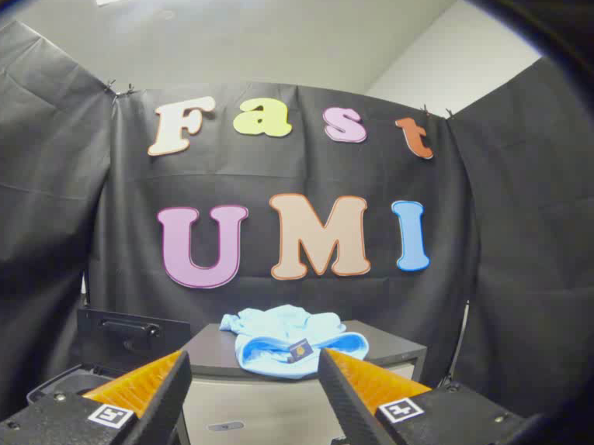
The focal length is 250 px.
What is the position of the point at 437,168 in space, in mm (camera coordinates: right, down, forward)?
(639, -290, 1002)

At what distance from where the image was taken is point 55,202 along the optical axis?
48.9 centimetres

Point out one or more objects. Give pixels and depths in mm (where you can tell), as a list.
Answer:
- dark washing machine (109, 361): 409 mm
- pale cabinet (252, 432): 237 mm
- light blue garment (290, 340)

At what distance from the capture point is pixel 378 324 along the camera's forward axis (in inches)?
29.88

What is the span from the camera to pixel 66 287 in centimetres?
50.1

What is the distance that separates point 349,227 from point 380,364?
561mm

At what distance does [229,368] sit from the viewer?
262mm

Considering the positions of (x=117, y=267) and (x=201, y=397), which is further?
(x=117, y=267)

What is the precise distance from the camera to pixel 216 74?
1.581 m

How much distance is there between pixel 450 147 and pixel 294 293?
111.1cm

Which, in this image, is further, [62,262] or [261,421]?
[62,262]

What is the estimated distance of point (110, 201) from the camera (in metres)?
0.690

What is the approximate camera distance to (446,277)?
857 millimetres

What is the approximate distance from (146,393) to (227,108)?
3.326 feet

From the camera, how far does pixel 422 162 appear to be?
987 millimetres

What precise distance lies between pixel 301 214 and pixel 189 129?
0.541 meters

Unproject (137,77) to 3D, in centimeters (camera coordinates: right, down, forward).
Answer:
(-114.3, -135.9, 137.3)

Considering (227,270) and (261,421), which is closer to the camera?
(261,421)
